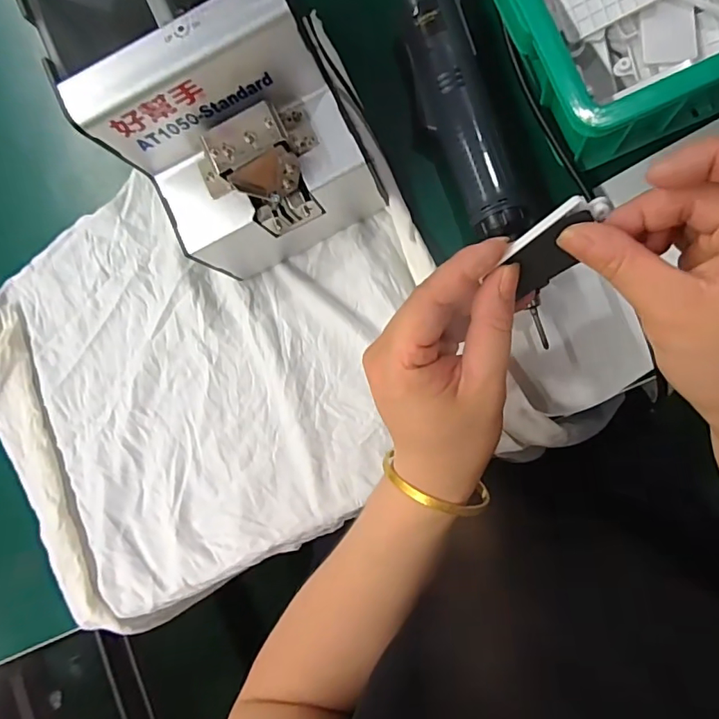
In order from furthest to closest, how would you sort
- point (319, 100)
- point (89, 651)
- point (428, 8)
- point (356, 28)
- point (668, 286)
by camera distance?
point (89, 651)
point (356, 28)
point (428, 8)
point (319, 100)
point (668, 286)

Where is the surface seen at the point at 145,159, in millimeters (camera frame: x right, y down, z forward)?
(-128, -123, 321)

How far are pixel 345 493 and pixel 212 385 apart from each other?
0.423ft

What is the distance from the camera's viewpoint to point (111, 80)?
260mm

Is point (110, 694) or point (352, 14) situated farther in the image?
point (110, 694)

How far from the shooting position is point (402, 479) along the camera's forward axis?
0.269 meters

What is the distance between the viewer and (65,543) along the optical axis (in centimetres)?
40.1

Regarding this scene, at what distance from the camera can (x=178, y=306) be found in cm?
39.8

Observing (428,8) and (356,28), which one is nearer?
(428,8)

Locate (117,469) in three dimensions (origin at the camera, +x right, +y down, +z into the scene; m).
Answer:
(-0.175, 0.079, 0.400)

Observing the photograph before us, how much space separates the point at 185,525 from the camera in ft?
1.295

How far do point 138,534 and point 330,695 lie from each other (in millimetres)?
188

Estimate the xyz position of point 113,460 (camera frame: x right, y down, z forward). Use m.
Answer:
(-0.178, 0.073, 0.400)

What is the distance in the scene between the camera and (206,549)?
15.41 inches

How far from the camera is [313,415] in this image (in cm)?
37.6

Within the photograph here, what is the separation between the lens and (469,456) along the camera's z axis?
24.5cm

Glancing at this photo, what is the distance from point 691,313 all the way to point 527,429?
5.90 inches

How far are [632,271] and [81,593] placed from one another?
1.390 feet

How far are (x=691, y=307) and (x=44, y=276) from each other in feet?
1.470

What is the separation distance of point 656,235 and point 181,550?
37.3 cm

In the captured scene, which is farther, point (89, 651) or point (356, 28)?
point (89, 651)

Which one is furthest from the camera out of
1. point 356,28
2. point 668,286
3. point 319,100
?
point 356,28

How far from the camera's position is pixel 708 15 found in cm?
27.9
